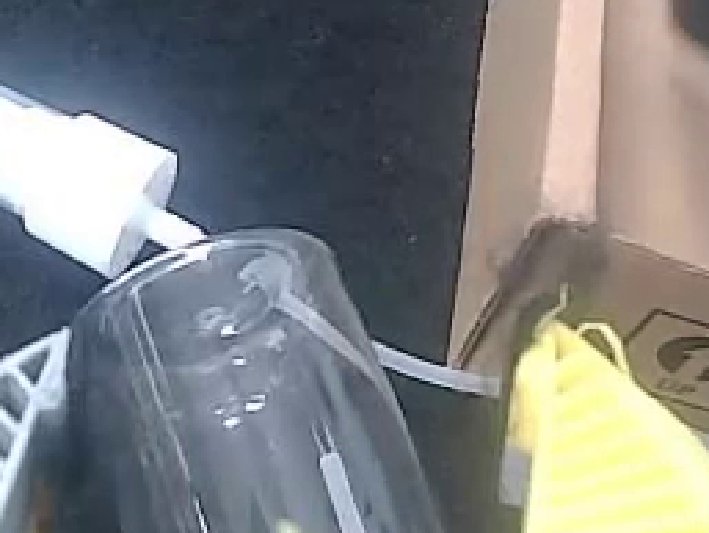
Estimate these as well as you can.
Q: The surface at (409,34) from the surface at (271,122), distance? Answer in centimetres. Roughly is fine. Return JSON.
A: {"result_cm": 4}
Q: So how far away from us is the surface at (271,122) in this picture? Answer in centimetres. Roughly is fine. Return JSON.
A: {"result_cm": 25}
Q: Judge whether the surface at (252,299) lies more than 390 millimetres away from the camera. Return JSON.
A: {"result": false}
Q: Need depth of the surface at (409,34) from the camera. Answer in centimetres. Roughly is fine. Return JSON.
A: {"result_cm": 27}
